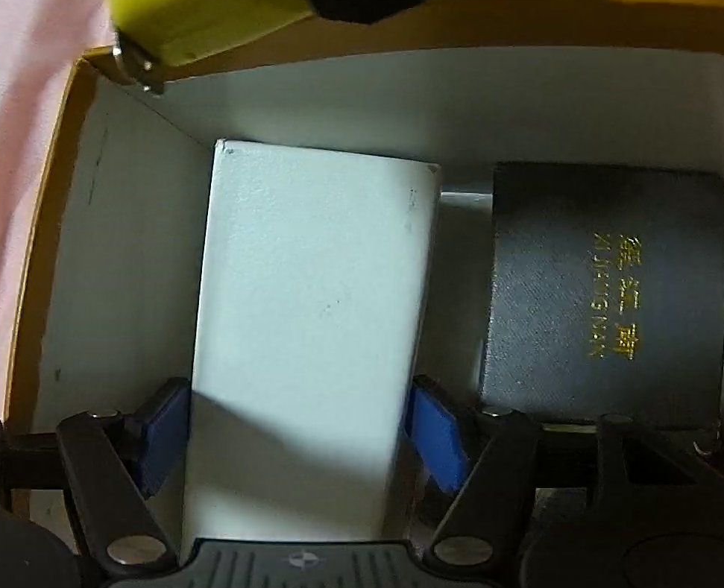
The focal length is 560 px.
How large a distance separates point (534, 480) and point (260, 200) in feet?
0.27

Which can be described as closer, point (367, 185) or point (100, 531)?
point (100, 531)

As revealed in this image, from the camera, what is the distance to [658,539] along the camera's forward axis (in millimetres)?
61

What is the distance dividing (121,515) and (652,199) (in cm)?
12.6

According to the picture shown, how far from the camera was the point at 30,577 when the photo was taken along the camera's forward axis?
4.9 cm

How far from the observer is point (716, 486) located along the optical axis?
6.9 cm

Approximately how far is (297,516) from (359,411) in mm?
31

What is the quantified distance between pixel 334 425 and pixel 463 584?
0.213 ft

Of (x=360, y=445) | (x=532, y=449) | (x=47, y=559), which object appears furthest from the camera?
(x=360, y=445)

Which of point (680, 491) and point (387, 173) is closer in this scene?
point (680, 491)

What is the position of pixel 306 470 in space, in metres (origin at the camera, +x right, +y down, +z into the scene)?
(-0.012, 0.040, 0.121)

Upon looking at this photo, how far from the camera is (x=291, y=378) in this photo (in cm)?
12.1

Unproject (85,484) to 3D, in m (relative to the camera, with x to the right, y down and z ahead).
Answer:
(-0.040, 0.029, 0.071)

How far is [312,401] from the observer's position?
0.394 feet

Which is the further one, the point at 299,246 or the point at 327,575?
the point at 299,246

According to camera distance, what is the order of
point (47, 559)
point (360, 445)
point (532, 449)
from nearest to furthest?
point (47, 559) → point (532, 449) → point (360, 445)

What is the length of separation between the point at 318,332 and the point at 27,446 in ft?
0.21

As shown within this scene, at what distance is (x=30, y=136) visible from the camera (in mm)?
256

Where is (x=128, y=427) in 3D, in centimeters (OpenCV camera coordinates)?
(-4.4, 2.7, 9.9)

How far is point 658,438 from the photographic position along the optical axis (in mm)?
86

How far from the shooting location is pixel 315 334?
0.12 metres

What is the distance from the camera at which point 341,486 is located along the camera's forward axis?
0.12 metres

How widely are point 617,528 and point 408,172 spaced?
84mm
